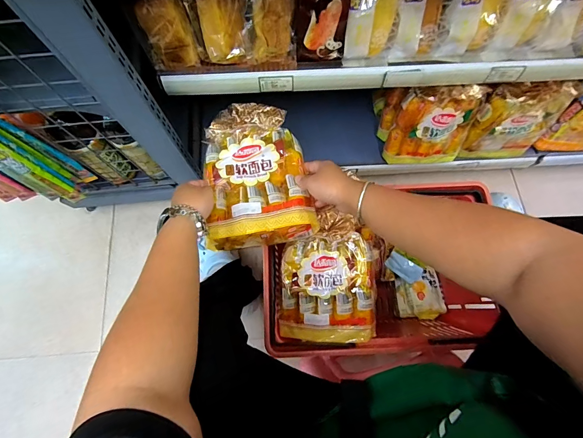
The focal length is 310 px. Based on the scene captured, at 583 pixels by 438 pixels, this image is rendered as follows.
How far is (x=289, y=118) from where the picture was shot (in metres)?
0.797

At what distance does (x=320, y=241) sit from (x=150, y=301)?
35.3 centimetres

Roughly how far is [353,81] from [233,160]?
268mm

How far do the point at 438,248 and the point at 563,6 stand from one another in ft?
1.615

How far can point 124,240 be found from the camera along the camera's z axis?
898 millimetres

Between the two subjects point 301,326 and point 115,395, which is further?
point 301,326

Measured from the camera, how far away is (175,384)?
0.945 feet

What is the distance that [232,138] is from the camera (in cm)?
55.6

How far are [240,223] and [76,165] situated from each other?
439 millimetres

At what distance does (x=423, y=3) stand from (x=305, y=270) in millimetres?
492

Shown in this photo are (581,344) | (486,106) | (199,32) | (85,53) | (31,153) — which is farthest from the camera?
(486,106)

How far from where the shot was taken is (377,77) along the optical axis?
1.864 feet

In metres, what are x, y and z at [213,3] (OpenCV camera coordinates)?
(-0.118, -0.323, 0.457)

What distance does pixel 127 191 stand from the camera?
2.748 feet

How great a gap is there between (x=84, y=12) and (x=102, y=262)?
711 mm

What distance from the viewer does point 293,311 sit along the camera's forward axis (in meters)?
0.639

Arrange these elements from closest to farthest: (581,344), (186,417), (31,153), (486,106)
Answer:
(581,344)
(186,417)
(31,153)
(486,106)

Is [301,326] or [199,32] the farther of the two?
[301,326]

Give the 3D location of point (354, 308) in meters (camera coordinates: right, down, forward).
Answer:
(0.118, 0.168, 0.602)

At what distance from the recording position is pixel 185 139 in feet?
2.930

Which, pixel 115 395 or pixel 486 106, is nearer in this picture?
pixel 115 395

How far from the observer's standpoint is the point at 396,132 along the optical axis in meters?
0.744

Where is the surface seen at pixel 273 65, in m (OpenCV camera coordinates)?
(-0.034, -0.274, 0.551)
